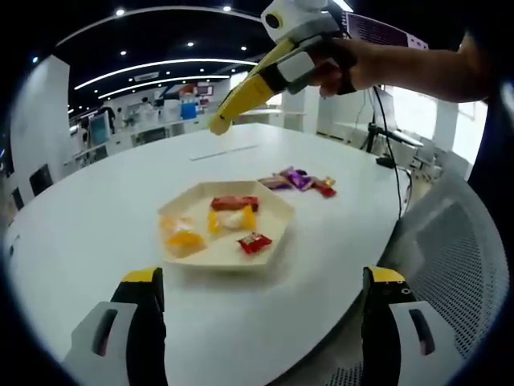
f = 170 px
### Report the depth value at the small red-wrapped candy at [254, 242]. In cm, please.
21.6 centimeters.

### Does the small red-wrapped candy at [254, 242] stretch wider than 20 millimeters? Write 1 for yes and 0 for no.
1

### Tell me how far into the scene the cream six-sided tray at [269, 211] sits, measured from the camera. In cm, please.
29.4 centimeters.

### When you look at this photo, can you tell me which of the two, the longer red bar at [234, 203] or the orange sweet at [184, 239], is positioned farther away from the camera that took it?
The longer red bar.

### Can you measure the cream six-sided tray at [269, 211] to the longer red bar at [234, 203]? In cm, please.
6.2 centimeters.

